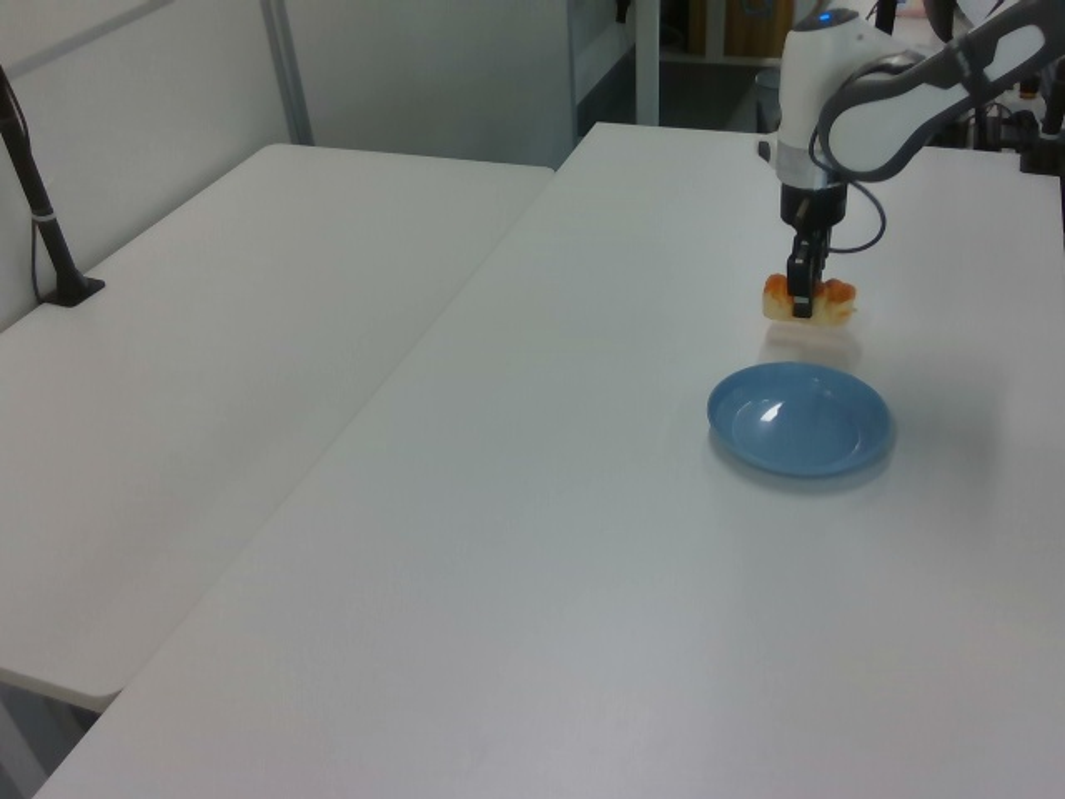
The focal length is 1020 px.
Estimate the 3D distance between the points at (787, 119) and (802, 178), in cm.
6.8
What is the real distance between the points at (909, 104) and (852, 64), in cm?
12.8
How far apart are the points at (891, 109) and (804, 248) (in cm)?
24.8
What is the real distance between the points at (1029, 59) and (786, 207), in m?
0.332
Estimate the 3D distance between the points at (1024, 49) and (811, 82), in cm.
22.9
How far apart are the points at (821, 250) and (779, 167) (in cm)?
11.6
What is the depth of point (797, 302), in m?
1.243
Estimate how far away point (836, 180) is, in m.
1.133
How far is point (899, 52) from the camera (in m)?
1.040
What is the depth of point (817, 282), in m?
1.283
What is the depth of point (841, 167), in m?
1.022
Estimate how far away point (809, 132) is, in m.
1.108
